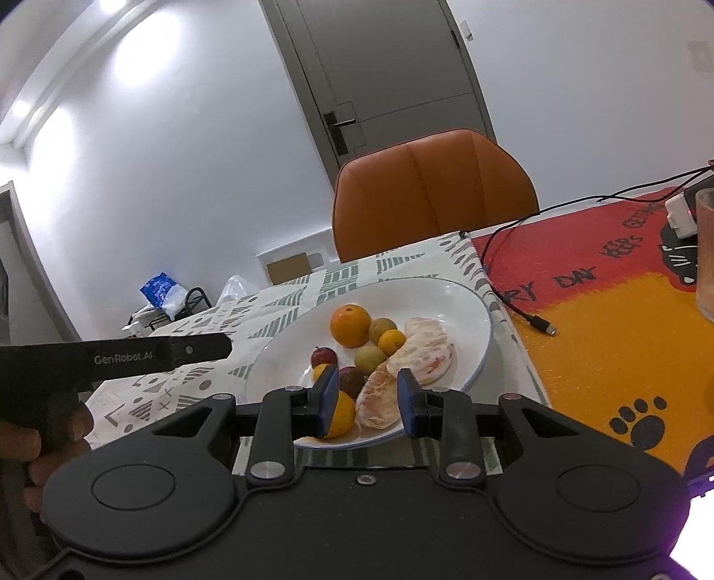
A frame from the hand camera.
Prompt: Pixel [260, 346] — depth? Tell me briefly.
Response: The distance between the lens and pixel [260, 346] is 38.9 cm.

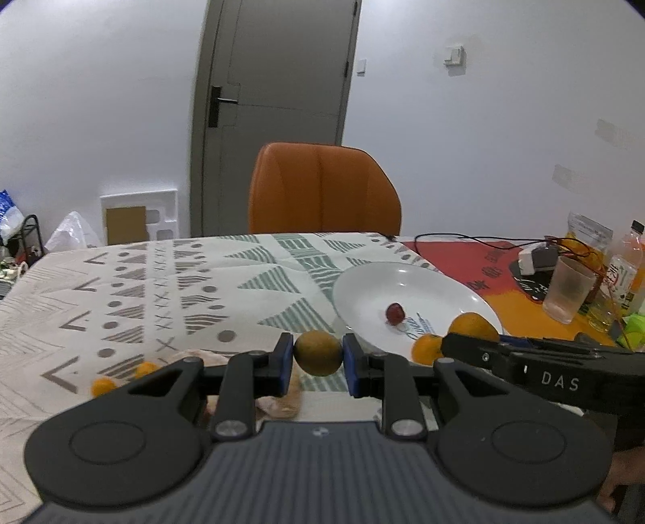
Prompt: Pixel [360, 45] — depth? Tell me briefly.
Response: The distance between the lens and pixel [360, 45] is 140.2 cm.

